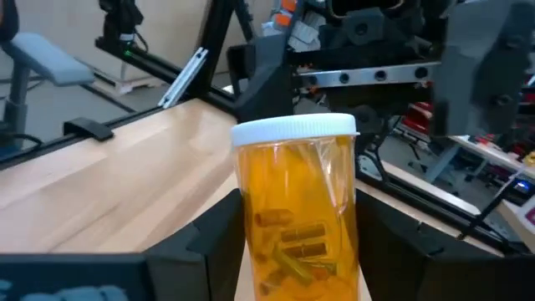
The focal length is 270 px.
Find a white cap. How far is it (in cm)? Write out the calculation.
Location: (296, 126)
Edges: (231, 133), (354, 122)
Apparent span = √((354 - 231)² + (133 - 122)²) = 123 px
Real span ≈ 4.3 cm
Distance from the camera = focal length × real span / apparent span = 270 × 4.3 / 123 = 9.4 cm
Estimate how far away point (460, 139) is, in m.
1.999
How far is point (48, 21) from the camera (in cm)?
205.4
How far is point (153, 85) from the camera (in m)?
2.537
